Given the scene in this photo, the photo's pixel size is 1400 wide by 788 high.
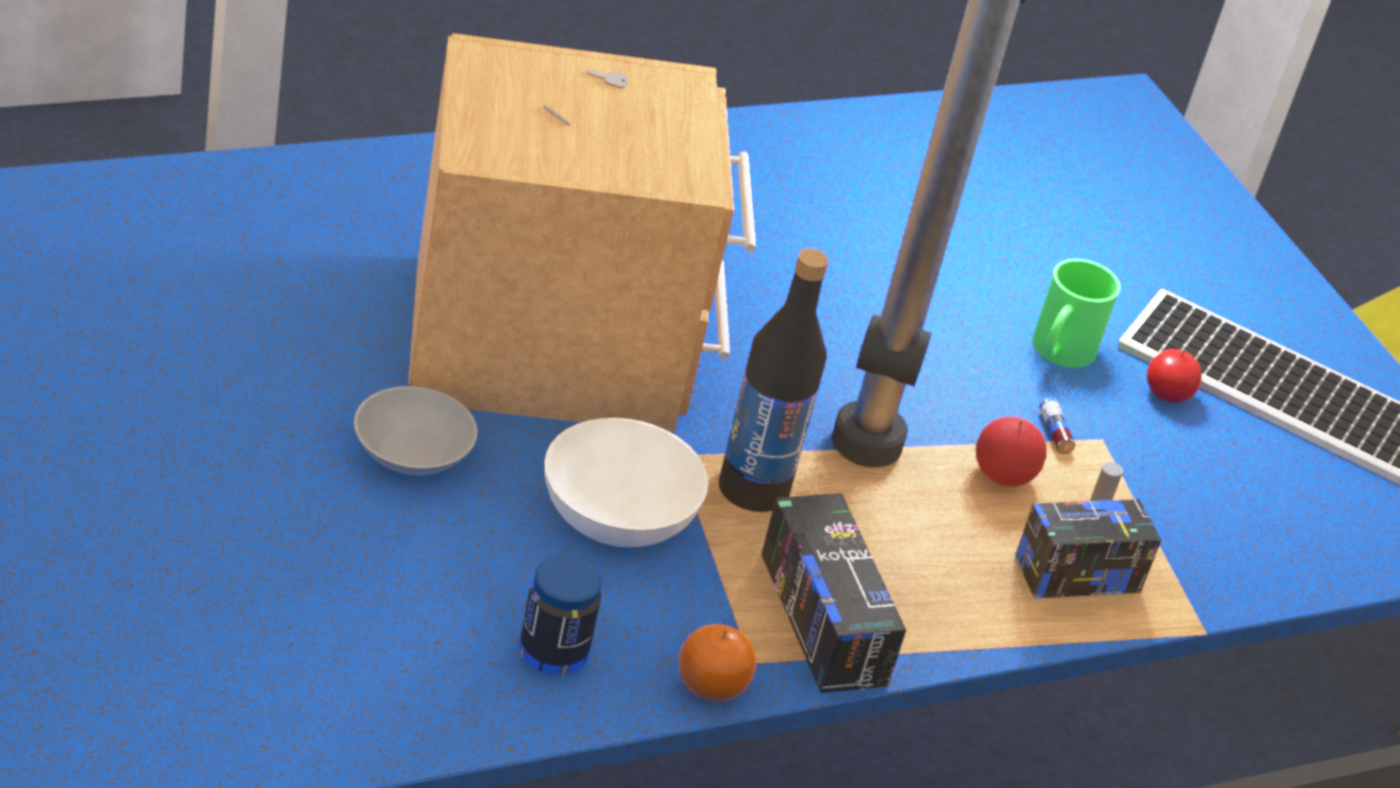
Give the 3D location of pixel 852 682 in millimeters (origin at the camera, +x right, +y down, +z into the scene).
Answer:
(146, 276, 2497)

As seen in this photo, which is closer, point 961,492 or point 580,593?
point 580,593

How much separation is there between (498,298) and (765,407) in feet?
0.956

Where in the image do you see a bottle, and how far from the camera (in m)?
(777,395), 2.579 m

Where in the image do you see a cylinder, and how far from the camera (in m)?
(1107, 482), 2.753 m

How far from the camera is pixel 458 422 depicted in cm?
266.8

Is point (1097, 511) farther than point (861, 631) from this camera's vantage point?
Yes

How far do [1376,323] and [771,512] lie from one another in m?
1.454

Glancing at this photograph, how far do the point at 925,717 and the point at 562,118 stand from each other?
4.431 ft

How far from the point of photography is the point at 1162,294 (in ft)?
10.103

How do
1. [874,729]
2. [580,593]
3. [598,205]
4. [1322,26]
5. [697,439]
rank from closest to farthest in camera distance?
1. [580,593]
2. [598,205]
3. [697,439]
4. [874,729]
5. [1322,26]

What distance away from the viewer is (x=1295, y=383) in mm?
2986

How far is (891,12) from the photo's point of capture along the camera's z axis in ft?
16.843

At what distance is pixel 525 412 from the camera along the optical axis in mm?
2726

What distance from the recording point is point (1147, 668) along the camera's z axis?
3826mm

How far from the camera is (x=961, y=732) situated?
3658 mm

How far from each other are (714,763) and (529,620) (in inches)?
45.62

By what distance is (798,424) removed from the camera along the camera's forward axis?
8.566ft

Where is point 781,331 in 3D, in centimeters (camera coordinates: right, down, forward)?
(8.0, -6.1, 255.3)
